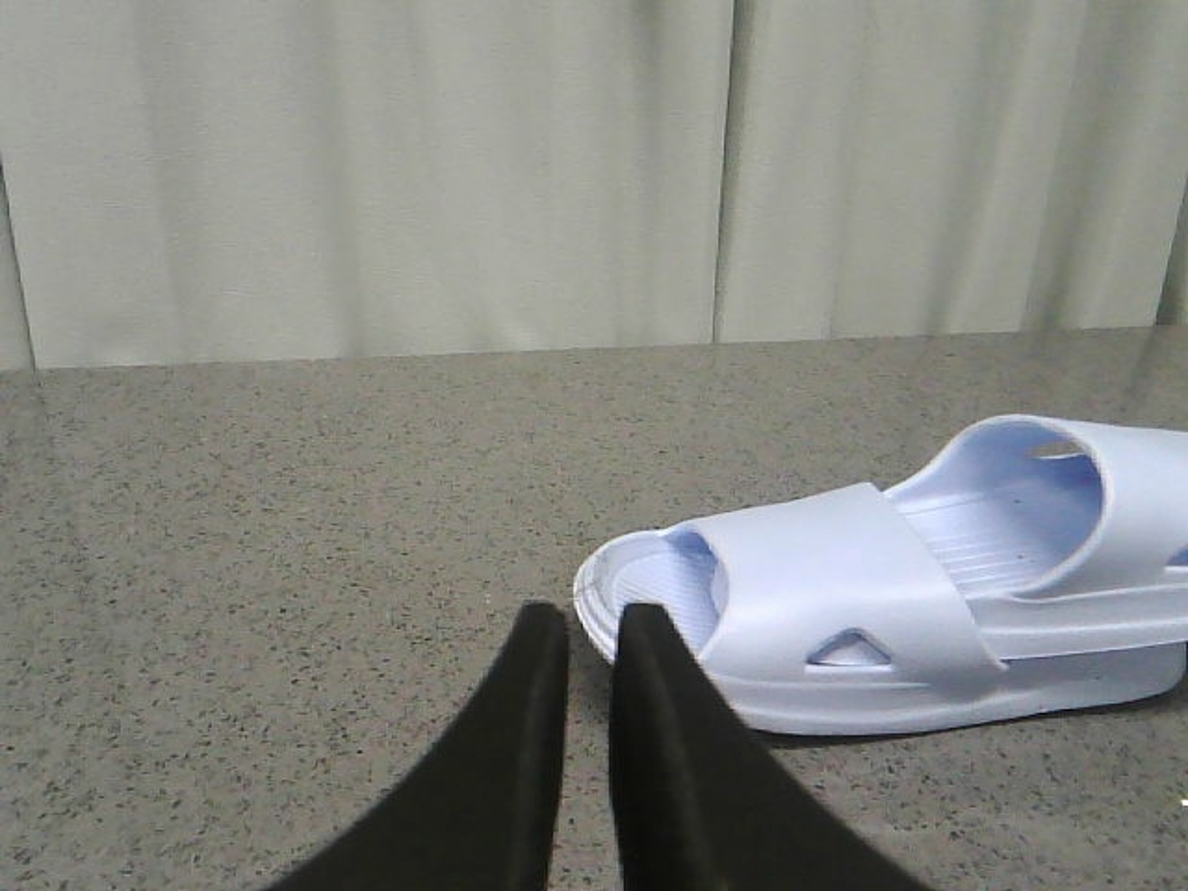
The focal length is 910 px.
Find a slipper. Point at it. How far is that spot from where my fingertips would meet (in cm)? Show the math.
Where the fingertips would meet: pixel (591, 669), depth: about 11.6 cm
Slipper: pixel (999, 585), depth: about 31.9 cm
Forward = object depth - fingertip depth = 31.9 - 11.6 = 20.3 cm
Right of the fingertips: about 14.0 cm
Down from the fingertips: about 2.8 cm
Total distance = sqrt(forward^2 + right^2 + down^2) = sqrt(20.3^2 + 14.0^2 + 2.8^2) = 24.8 cm
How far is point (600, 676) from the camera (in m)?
0.341
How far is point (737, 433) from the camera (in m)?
0.537
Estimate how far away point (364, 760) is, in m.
0.300
